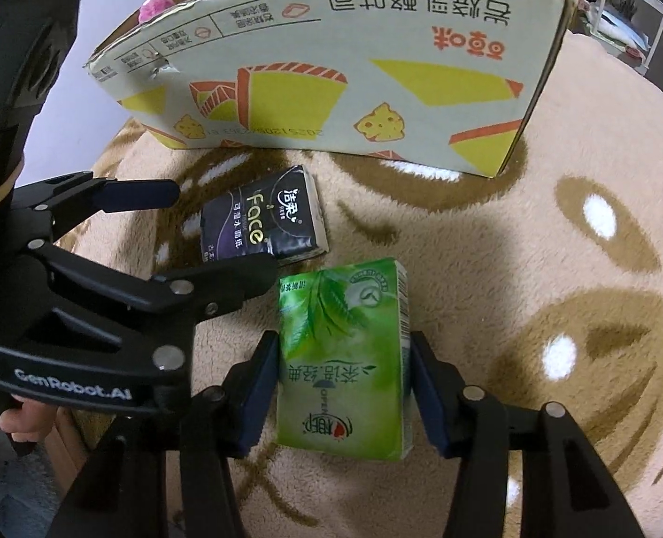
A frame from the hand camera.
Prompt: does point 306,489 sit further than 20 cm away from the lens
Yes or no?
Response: No.

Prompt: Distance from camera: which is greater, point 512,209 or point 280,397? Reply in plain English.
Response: Looking at point 512,209 and point 280,397, the one further back is point 512,209.

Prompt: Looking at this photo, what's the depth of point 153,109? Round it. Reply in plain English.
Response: The range from the camera to point 153,109 is 14 cm.

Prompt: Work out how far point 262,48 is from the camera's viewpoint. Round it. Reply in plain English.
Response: Point 262,48 is at a depth of 9 cm.

